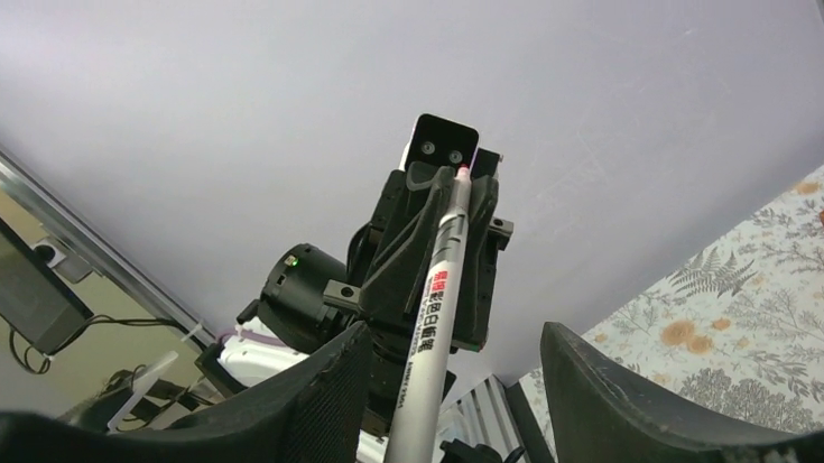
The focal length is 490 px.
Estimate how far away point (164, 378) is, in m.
0.718
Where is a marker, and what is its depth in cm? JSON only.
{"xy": [408, 456], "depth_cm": 10.6}
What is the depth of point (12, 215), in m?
0.627
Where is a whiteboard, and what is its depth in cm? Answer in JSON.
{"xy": [206, 118], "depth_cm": 62.6}
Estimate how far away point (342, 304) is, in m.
0.228
